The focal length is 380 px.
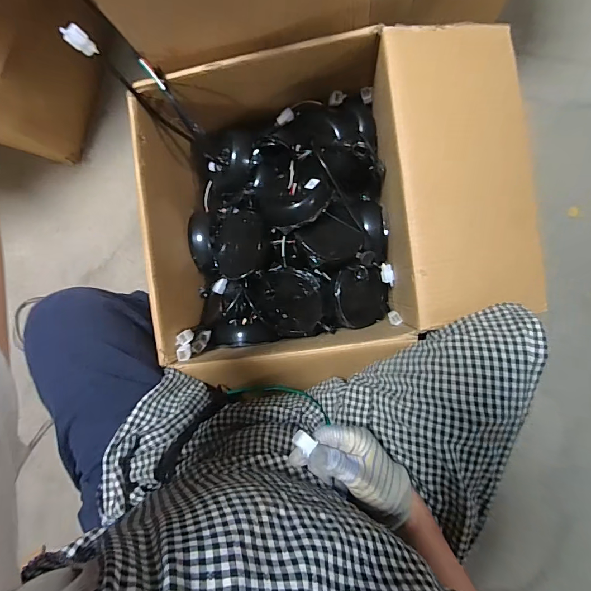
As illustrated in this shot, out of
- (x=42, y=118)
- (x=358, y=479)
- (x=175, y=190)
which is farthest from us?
(x=42, y=118)

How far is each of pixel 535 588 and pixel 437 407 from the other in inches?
29.02

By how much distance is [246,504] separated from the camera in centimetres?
27.7

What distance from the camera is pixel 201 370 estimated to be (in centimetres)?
54.2

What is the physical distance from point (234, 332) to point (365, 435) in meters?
0.341

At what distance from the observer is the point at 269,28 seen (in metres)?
0.510

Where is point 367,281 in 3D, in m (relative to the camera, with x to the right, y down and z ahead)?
(0.126, -0.025, 0.667)

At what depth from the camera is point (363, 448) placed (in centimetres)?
39.1

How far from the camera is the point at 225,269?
655mm

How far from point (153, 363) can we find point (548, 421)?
79.8 cm

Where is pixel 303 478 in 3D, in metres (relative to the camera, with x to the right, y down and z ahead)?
(0.008, 0.186, 0.388)

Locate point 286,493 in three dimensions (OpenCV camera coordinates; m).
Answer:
(-0.007, 0.163, 0.313)

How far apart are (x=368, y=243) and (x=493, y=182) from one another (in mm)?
209

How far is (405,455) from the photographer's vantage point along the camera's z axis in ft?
1.379

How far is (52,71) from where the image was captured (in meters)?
0.781

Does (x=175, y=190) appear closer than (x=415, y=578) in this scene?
No

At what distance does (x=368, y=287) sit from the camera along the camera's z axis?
673 mm

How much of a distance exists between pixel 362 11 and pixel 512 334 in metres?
0.466

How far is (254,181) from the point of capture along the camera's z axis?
671 millimetres

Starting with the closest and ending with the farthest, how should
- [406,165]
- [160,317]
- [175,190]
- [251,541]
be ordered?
[251,541] → [406,165] → [160,317] → [175,190]

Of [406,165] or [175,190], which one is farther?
[175,190]

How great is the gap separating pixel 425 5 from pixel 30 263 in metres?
1.022

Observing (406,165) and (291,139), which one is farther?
(291,139)
